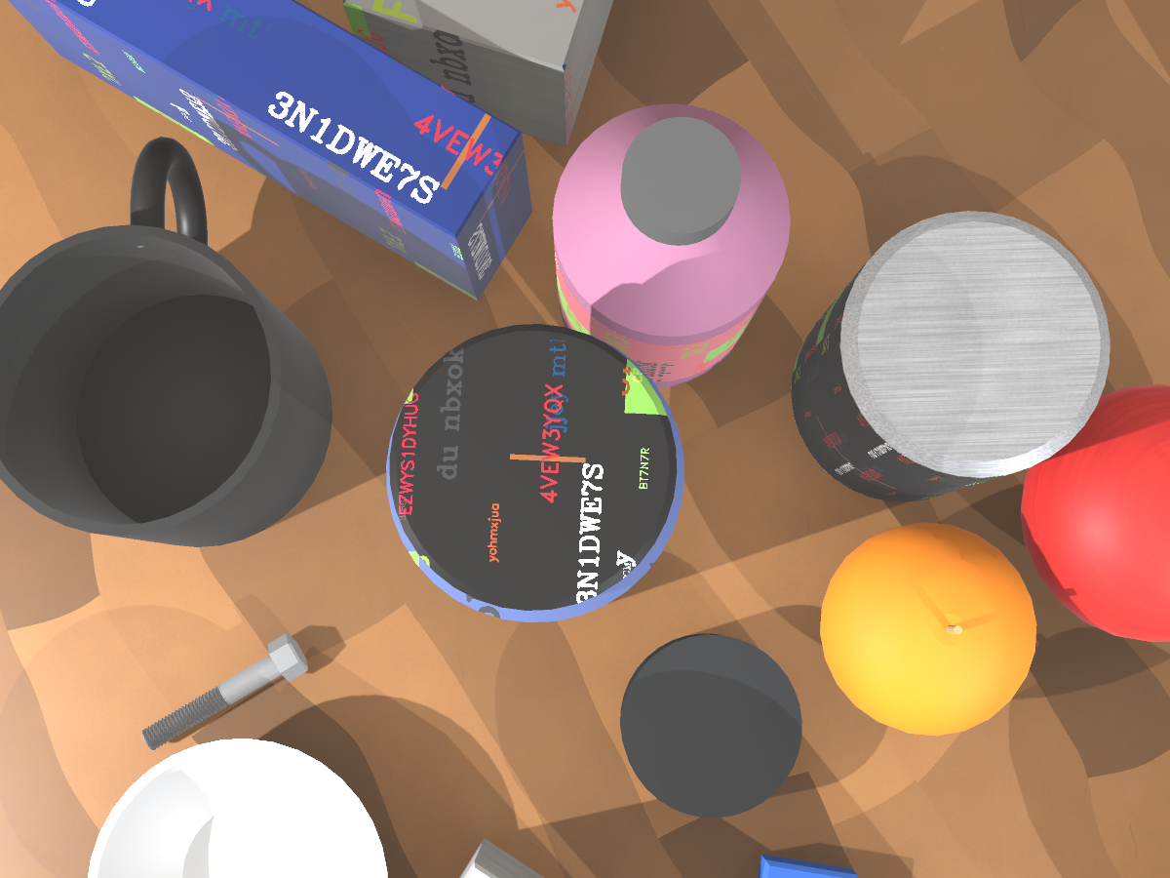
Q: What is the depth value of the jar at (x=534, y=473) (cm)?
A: 37.3
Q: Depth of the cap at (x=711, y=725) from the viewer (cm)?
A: 49.6
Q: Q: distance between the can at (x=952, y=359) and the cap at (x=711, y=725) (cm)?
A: 14.9
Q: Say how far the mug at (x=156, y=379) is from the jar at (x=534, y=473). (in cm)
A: 20.5
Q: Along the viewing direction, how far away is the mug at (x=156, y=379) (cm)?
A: 52.6
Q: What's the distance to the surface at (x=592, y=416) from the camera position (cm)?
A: 37.4
